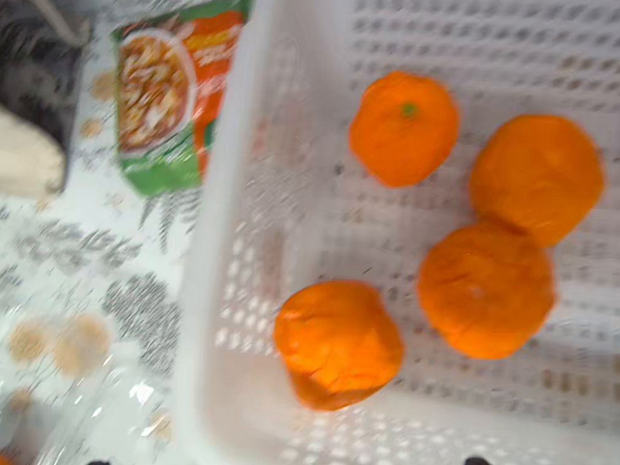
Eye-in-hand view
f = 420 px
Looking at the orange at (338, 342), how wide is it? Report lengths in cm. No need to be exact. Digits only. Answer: 6
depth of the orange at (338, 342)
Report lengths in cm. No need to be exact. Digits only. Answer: 20
